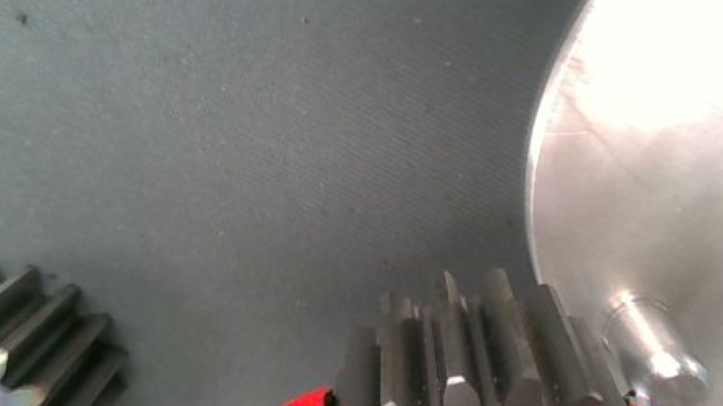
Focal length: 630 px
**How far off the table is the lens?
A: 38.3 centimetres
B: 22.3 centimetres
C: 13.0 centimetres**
C: 13.0 centimetres

